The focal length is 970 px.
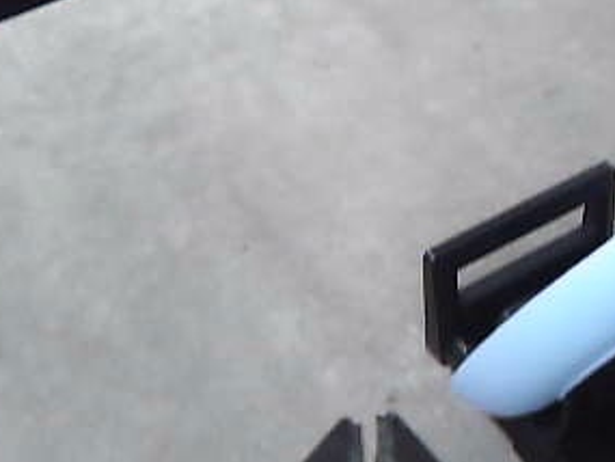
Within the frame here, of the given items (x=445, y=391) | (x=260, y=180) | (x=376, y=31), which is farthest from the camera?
(x=376, y=31)

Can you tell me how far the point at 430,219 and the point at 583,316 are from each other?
0.849ft

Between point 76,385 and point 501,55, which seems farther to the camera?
point 501,55

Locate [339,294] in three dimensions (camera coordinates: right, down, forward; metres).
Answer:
(0.019, 0.037, 0.571)

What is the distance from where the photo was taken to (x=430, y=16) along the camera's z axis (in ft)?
2.477

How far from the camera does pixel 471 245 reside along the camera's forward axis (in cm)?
48.2

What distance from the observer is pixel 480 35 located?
733 mm

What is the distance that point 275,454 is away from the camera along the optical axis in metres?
0.501

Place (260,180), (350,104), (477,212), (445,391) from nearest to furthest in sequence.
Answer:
(445,391) → (477,212) → (260,180) → (350,104)

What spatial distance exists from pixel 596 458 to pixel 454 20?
1.295 ft

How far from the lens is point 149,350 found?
0.557 meters

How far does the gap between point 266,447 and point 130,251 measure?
17.0 centimetres

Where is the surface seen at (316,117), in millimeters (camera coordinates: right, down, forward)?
(6, -80, 684)

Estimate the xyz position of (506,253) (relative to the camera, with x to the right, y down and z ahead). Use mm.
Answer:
(118, 14, 575)

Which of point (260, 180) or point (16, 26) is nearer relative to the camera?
point (260, 180)

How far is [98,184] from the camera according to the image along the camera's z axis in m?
0.657

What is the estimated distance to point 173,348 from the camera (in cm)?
55.5

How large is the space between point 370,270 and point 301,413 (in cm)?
10.4

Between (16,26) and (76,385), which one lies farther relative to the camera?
(16,26)

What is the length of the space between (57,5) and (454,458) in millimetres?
524

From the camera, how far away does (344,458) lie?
0.111 metres

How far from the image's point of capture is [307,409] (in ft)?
1.699

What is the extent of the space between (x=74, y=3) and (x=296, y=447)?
470mm
